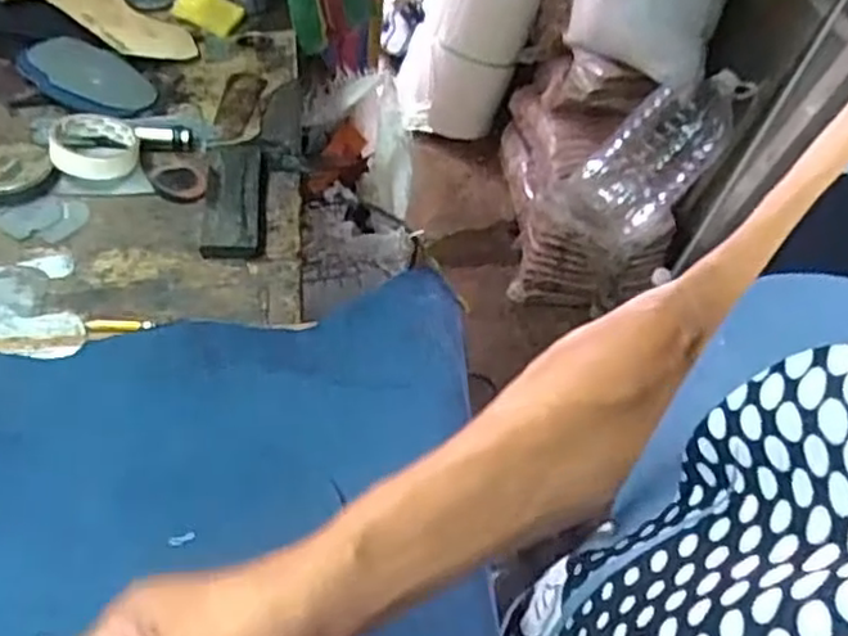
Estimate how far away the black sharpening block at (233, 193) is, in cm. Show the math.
Opposite edges: (239, 143), (234, 259)
Actual span ≈ 11.1 cm
Span in the image = √((239 − 234)² + (259 − 143)²) = 116 px
Focal length ≈ 830 px
Distance from the camera = focal length × actual span ÷ span in the image = 830 × 11.1 ÷ 116 = 79.4 cm
